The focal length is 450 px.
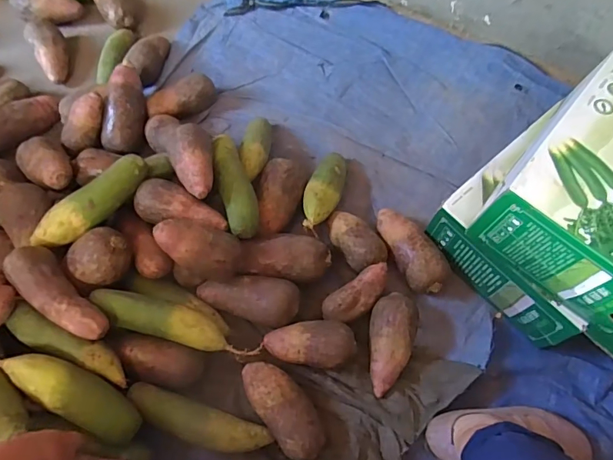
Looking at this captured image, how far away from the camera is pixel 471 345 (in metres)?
0.729

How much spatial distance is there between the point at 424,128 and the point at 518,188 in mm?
396

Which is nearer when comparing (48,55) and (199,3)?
(48,55)

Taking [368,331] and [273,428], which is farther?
[368,331]

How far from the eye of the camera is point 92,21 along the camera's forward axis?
105.1 centimetres

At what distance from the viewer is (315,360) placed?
688 mm

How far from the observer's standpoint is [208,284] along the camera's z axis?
0.734 metres

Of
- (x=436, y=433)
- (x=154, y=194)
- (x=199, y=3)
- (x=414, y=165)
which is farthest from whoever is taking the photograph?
(x=199, y=3)

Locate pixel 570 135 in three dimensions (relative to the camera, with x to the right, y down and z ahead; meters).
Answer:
(0.344, -0.123, 0.593)

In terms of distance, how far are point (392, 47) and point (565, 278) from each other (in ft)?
2.135

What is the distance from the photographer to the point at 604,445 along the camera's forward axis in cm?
67.6

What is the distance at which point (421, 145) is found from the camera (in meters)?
0.905

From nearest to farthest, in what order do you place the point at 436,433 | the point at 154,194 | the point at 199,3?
the point at 436,433 < the point at 154,194 < the point at 199,3

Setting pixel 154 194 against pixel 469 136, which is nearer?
pixel 154 194

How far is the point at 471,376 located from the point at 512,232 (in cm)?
23.8

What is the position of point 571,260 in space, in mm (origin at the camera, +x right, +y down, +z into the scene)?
(329, 38, 563)

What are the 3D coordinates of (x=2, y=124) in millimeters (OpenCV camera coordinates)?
(-571, -199, 852)

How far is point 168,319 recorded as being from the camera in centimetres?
65.2

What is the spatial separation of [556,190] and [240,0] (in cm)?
85.3

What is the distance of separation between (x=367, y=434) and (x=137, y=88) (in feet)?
2.417

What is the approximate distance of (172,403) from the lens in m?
0.652

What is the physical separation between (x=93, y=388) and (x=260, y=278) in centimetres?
27.9

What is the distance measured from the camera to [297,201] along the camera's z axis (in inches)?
32.09
